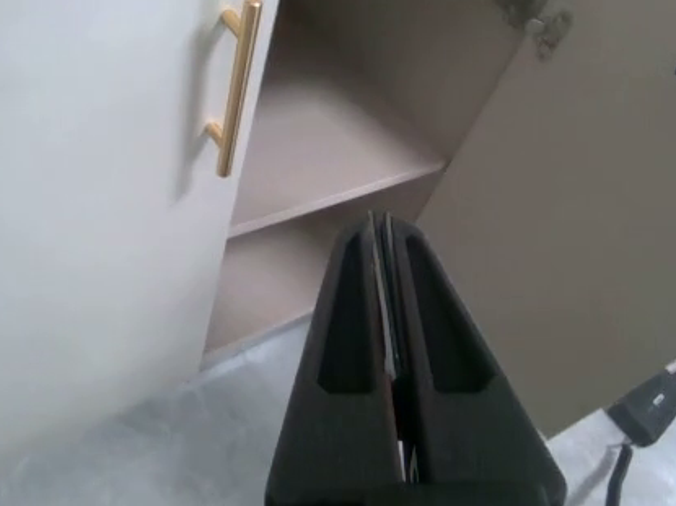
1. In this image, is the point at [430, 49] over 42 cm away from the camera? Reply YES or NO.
YES.
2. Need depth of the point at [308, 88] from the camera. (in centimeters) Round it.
Approximately 82 cm.
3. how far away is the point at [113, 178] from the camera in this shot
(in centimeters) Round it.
Approximately 38 cm.
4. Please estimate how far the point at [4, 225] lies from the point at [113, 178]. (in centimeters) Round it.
Approximately 8 cm.
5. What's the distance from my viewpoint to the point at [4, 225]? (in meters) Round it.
Approximately 0.35 m.
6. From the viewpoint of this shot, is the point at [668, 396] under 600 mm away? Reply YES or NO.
NO.
